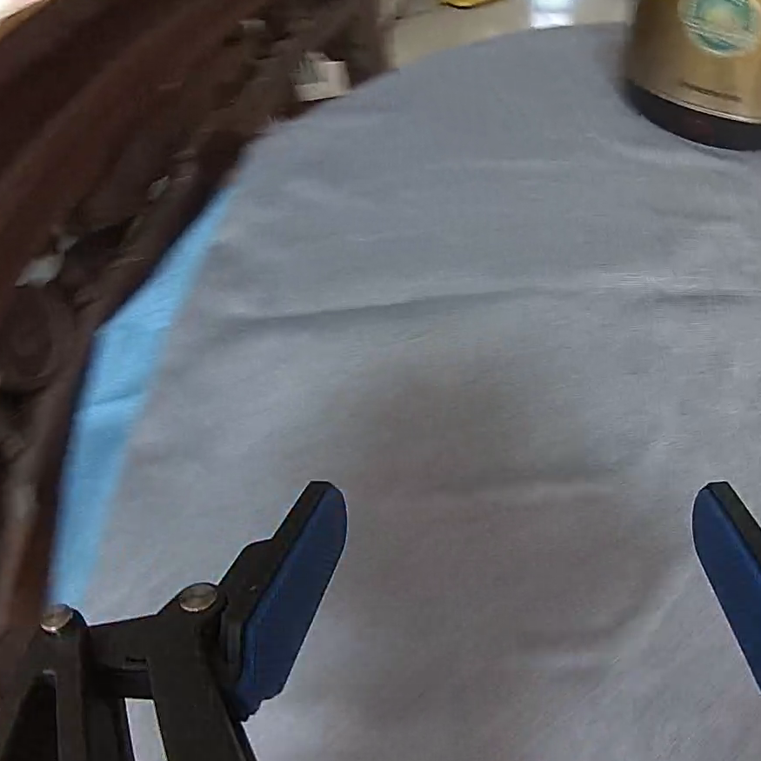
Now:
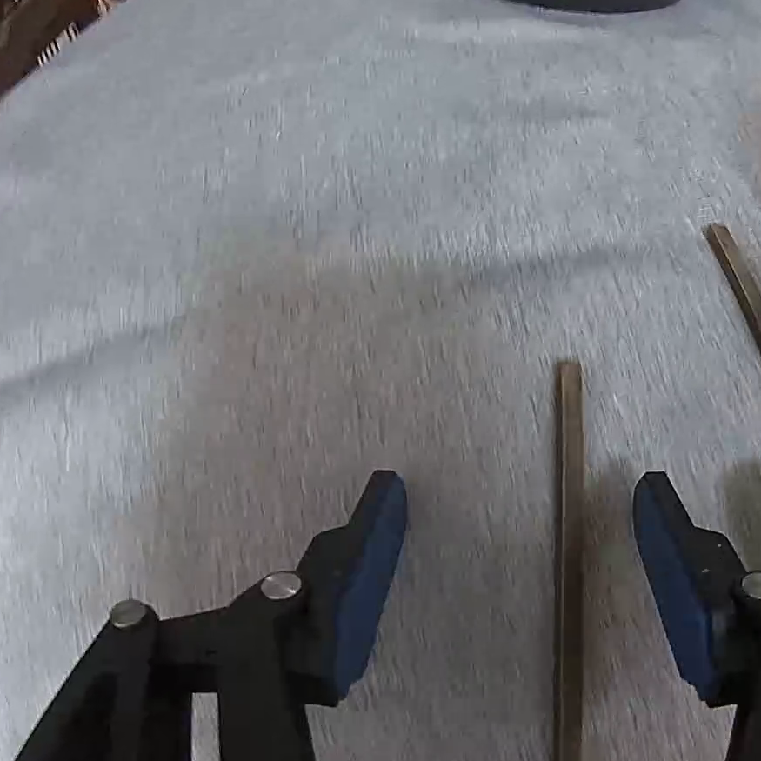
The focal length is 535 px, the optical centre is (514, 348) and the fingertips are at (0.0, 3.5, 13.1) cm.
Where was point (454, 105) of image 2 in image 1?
[637, 204]
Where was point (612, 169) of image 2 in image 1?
[735, 254]
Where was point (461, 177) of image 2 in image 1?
[636, 252]
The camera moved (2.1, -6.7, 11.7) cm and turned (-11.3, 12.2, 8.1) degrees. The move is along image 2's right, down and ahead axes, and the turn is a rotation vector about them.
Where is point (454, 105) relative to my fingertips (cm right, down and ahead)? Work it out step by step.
In image 1: (637, 204)
Lens distortion: too large to triangulate
Depth ≈ 18.6 cm
Right of the camera ≈ -2.3 cm
Down from the camera ≈ -9.2 cm
From the fingertips = (right, down, depth) - fingertips = (-2.3, -9.2, 18.6) - (0.0, 3.5, 13.1) = (-2.3, -12.7, 5.5) cm
Between the fingers? no
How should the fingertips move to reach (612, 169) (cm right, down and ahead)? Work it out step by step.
In image 1: (735, 254)
Lens distortion: too large to triangulate
Depth ≈ 17.8 cm
Right of the camera ≈ 3.4 cm
Down from the camera ≈ -6.3 cm
From the fingertips = (right, down, depth) - fingertips = (3.4, -6.3, 17.8) - (0.0, 3.5, 13.1) = (3.4, -9.8, 4.7) cm
Between the fingers? no
